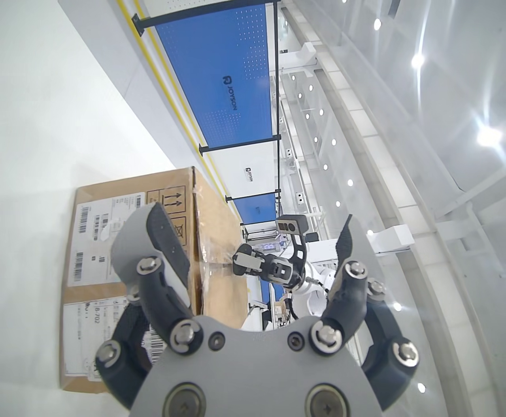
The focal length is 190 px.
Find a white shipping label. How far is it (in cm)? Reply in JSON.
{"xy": [99, 220], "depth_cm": 22.1}
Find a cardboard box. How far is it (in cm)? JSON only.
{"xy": [93, 301], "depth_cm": 19.6}
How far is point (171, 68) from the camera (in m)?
1.79
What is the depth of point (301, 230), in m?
0.38
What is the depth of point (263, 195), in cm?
402.1
